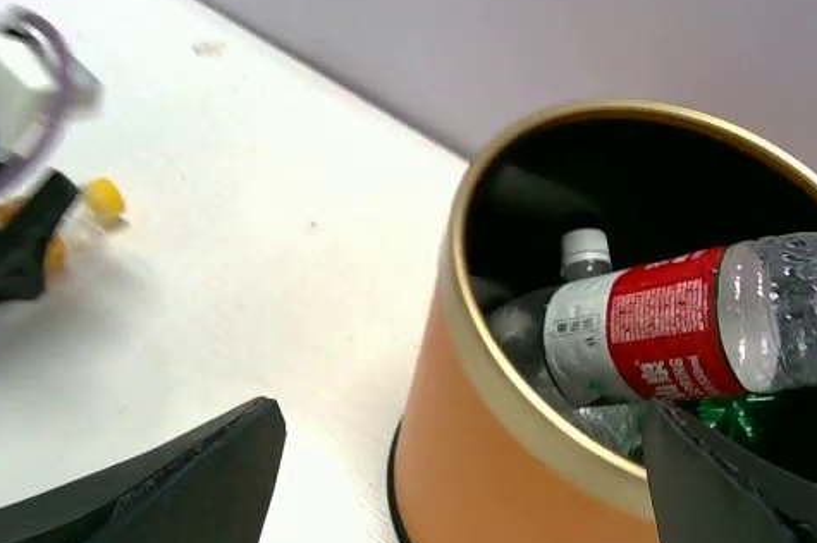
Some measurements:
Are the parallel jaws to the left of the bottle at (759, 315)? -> yes
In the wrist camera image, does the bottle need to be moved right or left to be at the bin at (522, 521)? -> left
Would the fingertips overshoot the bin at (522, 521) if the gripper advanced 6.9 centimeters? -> yes
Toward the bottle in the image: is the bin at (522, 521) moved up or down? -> up
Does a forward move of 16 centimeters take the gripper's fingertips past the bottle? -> yes
